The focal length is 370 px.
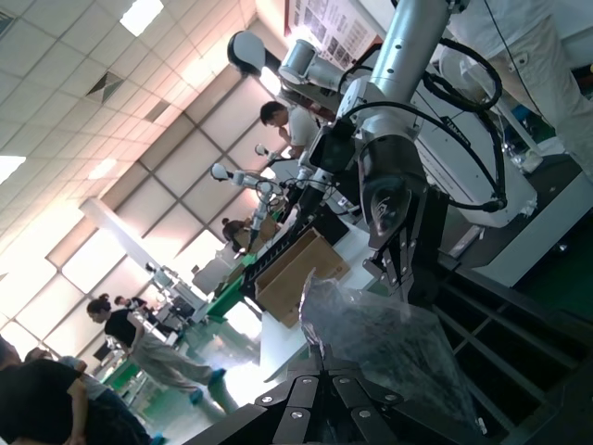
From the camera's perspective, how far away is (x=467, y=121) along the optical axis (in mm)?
1477

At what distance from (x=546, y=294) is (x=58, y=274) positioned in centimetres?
727.6

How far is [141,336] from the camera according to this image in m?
3.39

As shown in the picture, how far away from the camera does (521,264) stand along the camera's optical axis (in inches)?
56.76

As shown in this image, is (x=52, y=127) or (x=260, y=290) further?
(x=52, y=127)

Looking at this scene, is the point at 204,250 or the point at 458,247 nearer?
the point at 458,247

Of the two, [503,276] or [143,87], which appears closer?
[503,276]

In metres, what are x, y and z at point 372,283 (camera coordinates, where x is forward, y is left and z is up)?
(1.056, -0.224, -0.181)

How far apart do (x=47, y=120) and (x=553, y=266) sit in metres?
5.01

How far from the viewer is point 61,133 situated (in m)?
4.61

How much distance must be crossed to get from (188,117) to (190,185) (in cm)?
128.5

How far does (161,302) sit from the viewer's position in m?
6.38

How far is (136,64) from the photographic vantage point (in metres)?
4.76

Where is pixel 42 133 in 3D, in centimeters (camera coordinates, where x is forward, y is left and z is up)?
(430.9, 302.9, 105.3)

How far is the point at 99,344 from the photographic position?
21.106 feet

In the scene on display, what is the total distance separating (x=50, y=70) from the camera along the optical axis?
366.7 cm

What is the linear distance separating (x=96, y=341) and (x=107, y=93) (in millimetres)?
4321
